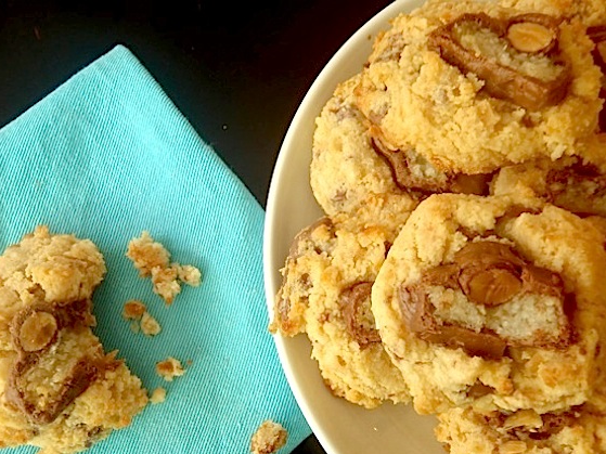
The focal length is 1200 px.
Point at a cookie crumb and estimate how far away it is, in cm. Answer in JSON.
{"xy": [160, 268], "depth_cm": 41.5}
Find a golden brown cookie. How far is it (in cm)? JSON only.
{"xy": [344, 310], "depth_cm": 35.6}
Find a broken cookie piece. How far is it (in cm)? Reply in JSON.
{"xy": [40, 350], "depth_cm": 39.5}
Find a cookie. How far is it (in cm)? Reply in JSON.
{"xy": [498, 305], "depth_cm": 32.1}
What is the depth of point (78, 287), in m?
0.405
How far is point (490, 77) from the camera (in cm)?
33.3
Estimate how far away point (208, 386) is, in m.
0.415
